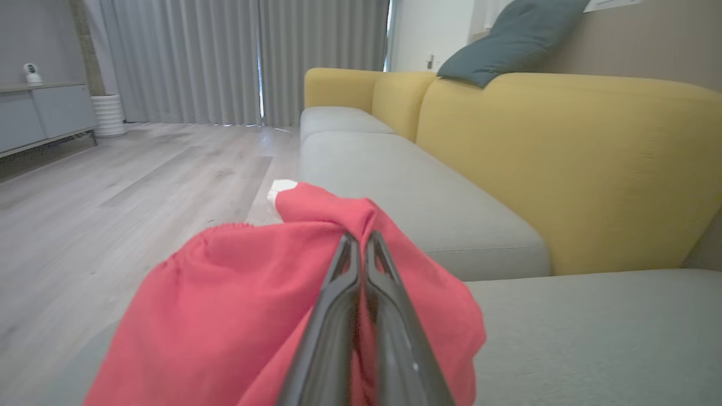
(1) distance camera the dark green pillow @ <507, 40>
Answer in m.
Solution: 0.96 m.
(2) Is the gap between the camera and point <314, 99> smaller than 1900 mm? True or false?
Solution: False.
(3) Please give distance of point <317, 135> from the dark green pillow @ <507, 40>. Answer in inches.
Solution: 34 in.
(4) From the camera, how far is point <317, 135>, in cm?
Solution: 136 cm.
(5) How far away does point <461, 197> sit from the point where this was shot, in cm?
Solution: 71 cm.
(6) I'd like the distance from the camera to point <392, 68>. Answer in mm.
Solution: 3052 mm.
